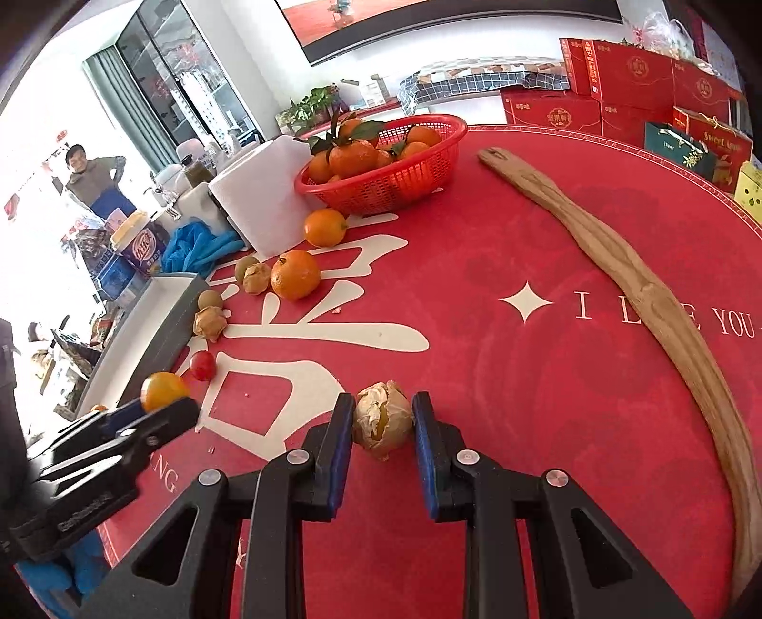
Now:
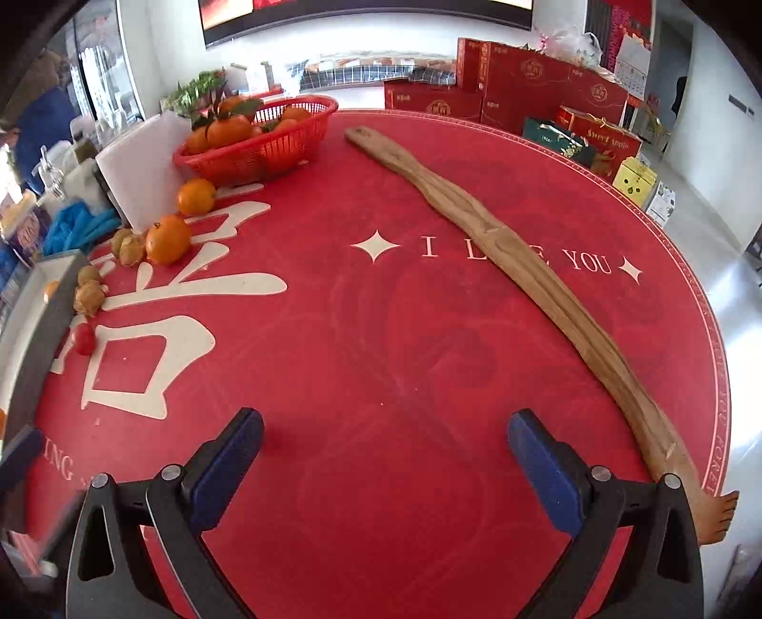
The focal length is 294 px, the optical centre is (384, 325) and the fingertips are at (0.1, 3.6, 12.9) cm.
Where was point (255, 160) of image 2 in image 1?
[386, 190]
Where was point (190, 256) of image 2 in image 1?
[320, 293]
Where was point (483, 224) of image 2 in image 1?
[639, 279]
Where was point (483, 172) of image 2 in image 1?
[628, 204]
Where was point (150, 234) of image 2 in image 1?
[275, 269]
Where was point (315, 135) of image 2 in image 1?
[450, 161]
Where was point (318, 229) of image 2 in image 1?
[461, 276]
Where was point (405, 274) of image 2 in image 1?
[560, 342]
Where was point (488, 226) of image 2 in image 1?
[644, 282]
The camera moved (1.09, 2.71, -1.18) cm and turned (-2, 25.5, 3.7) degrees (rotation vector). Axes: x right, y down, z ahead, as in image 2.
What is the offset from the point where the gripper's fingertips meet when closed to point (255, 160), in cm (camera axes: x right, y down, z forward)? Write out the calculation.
In image 1: (386, 190)
Lens distortion: too large to triangulate
Depth: about 19.8 cm
Right of the camera: about -10.7 cm
Down from the camera: about -13.6 cm
Offset = (right, down, depth) - fingertips = (-10.7, -13.6, 19.8) - (0.1, 3.6, 12.9) = (-10.8, -17.2, 6.9) cm
Between the fingers? no
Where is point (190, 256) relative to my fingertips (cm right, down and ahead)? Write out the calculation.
In image 1: (320, 293)
Lens distortion: too large to triangulate
Depth: about 17.8 cm
Right of the camera: about -14.3 cm
Down from the camera: about -5.1 cm
Offset = (right, down, depth) - fingertips = (-14.3, -5.1, 17.8) - (0.1, 3.6, 12.9) = (-14.4, -8.7, 4.9) cm
Between the fingers? no
